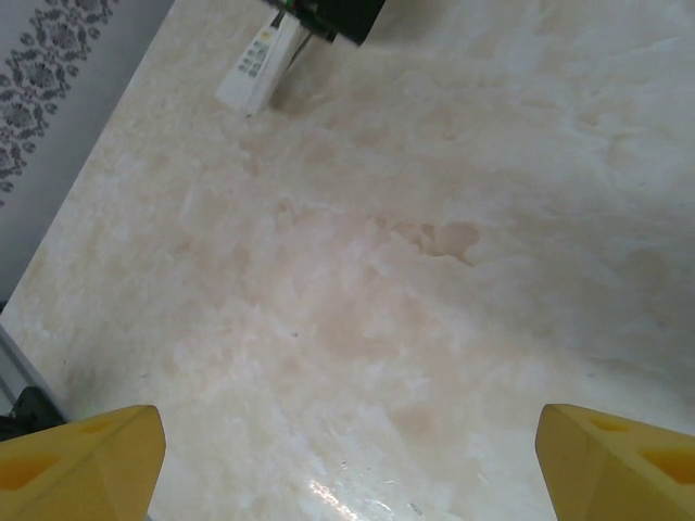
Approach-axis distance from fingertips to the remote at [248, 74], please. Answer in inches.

Approximately 15.2 in

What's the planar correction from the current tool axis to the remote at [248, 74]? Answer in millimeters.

Left: 96 mm, up: 60 mm

